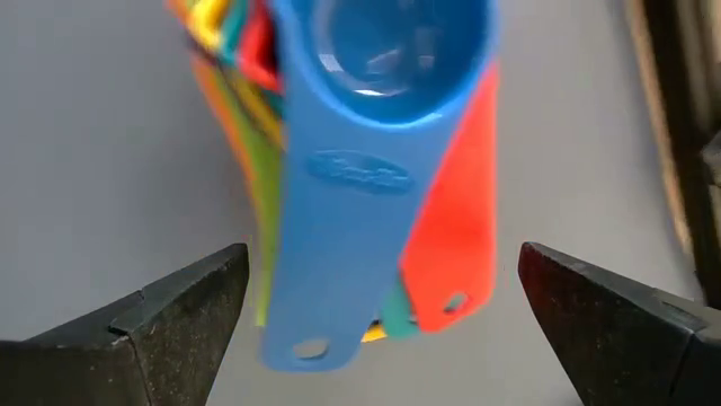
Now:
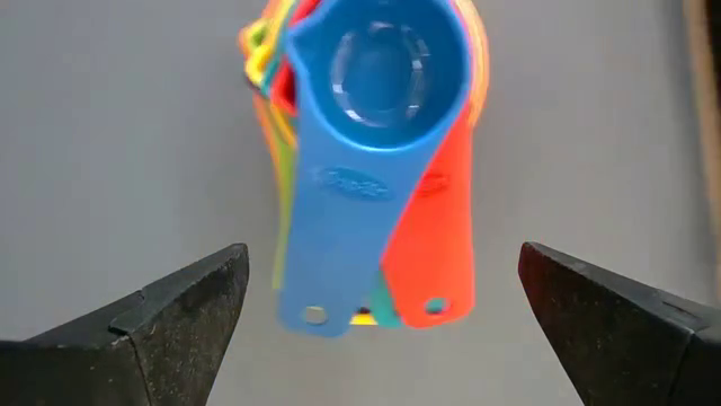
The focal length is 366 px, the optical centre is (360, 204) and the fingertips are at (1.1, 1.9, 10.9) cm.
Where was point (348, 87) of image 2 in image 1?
[339, 43]
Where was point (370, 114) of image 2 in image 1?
[372, 79]
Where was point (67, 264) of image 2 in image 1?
out of view
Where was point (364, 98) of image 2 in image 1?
[362, 57]
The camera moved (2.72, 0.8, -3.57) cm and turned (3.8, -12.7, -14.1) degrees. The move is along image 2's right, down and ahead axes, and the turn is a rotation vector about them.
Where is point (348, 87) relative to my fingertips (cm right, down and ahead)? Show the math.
Match in image 1: (339, 43)
Lens distortion: small
Without the rotation = (339, 43) rotated by (-3.8, 12.7, 14.1) degrees = (457, 77)
Disparity in x = 457 - 348 = 109 px
Pixels from centre = 457 - 360 = 97 px
Depth = (focal length × move right - pixels from centre × move ahead) / disparity = (366 × 2.72 - 97 × (-3.57)) / 109 = (995.52 - (-346.29)) / 109 = 1341.81 / 109 = 12.3 cm
Right of the camera = (x - centre x) × depth / focal length = (348 - 360) × 12.3 / 366 = -0.4 cm
Down from the camera = (y - centre y) × depth / focal length = (87 - 204) × 12.3 / 366 = -3.9 cm
Offset = (right, down, depth) - fingertips = (-0.4, -3.9, 12.3) - (1.1, 1.9, 10.9) = (-1.5, -5.8, 1.4) cm
Would closing now pinch that exact spot? no
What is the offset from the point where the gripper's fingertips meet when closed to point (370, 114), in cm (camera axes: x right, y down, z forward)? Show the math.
Match in image 1: (372, 79)
Lens distortion: small
Without the rotation = (372, 79) rotated by (-3.8, 12.7, 14.1) degrees = (482, 118)
Disparity in x = 482 - 370 = 112 px
Pixels from centre = 482 - 360 = 122 px
Depth = (focal length × move right - pixels from centre × move ahead) / disparity = (366 × 2.72 - 122 × (-3.57)) / 112 = (995.52 - (-435.54)) / 112 = 1431.06 / 112 = 12.8 cm
Right of the camera = (x - centre x) × depth / focal length = (370 - 360) × 12.8 / 366 = 0.3 cm
Down from the camera = (y - centre y) × depth / focal length = (114 - 204) × 12.8 / 366 = -3.1 cm
Offset = (right, down, depth) - fingertips = (0.3, -3.1, 12.8) - (1.1, 1.9, 10.9) = (-0.8, -5.0, 1.9) cm
Would closing now pinch that exact spot? no
